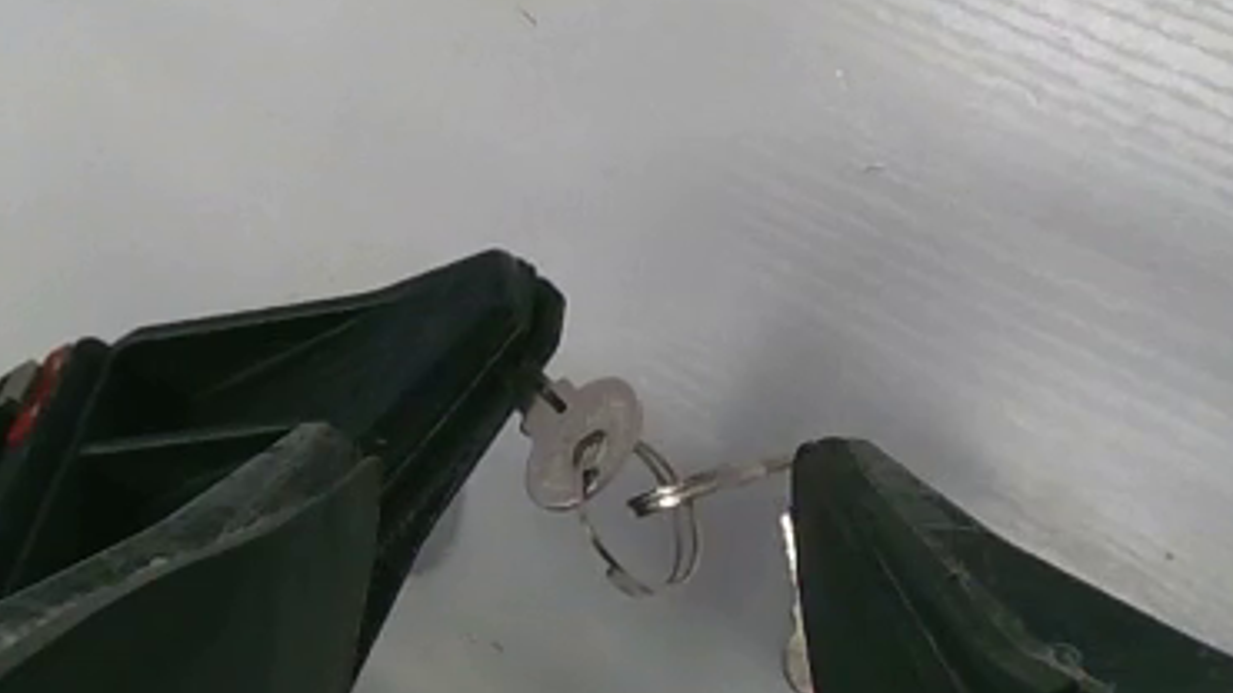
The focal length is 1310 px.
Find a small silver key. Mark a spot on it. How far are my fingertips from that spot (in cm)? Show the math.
Where the fingertips would meet: at (579, 447), depth ≈ 14.9 cm
Small silver key: at (584, 428), depth ≈ 18.4 cm
Ahead = object depth - fingertip depth = 18.4 - 14.9 = 3.5 cm
Right of the fingertips ≈ 0.0 cm
Down from the fingertips ≈ 0.2 cm
Straight-line distance = sqrt(ahead^2 + right^2 + down^2) = sqrt(3.5^2 + 0.0^2 + 0.2^2) = 3.5 cm
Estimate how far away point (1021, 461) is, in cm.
27.2
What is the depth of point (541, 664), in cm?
34.3
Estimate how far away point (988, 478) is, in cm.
27.6
